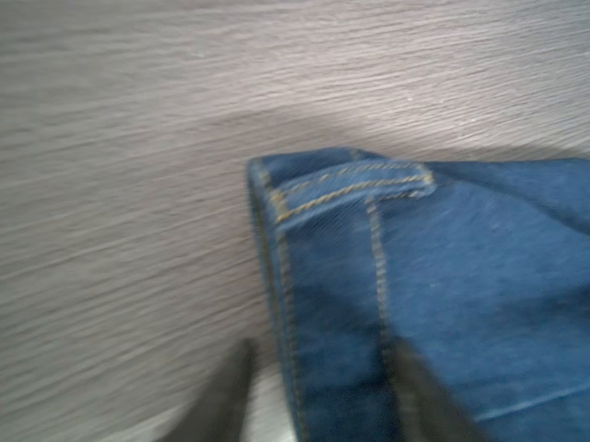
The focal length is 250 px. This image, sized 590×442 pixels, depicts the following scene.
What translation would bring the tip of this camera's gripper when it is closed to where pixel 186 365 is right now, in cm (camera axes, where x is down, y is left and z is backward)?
(0.8, 5.3, -1.1)

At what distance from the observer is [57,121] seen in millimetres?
108

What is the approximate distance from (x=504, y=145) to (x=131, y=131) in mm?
199

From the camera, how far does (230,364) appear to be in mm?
82

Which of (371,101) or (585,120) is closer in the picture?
(371,101)

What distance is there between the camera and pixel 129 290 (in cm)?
10.6

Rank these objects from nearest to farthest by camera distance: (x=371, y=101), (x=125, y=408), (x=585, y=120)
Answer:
(x=125, y=408) < (x=371, y=101) < (x=585, y=120)

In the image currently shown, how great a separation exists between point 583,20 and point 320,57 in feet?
0.714

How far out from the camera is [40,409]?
0.326ft

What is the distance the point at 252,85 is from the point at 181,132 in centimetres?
3.9

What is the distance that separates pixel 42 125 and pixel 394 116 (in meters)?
0.157

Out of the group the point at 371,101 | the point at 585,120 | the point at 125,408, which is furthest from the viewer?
the point at 585,120

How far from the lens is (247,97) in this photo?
12.0 centimetres

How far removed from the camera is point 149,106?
0.114 metres

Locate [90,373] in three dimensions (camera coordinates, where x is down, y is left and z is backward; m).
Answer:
(0.053, 0.076, -0.102)

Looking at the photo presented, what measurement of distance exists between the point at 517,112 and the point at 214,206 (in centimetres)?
18.9

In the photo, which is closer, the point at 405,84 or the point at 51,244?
the point at 51,244

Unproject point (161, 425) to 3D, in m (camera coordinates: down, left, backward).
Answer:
(0.074, 0.051, -0.104)

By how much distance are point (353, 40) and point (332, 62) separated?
1.9 cm

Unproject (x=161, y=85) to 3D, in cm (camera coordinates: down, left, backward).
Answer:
(-5.7, 5.9, -11.5)

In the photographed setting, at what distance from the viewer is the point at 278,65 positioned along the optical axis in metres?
0.123

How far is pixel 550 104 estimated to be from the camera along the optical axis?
0.149 meters

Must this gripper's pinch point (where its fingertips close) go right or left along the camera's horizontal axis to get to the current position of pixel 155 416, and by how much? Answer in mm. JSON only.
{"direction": "left", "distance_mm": 63}

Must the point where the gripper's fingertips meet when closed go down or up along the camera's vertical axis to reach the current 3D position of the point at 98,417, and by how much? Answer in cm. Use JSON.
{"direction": "down", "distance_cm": 2.0}

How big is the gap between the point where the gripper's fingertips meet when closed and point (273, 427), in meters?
0.041

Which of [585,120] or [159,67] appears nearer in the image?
[159,67]

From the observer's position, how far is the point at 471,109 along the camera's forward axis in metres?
0.138
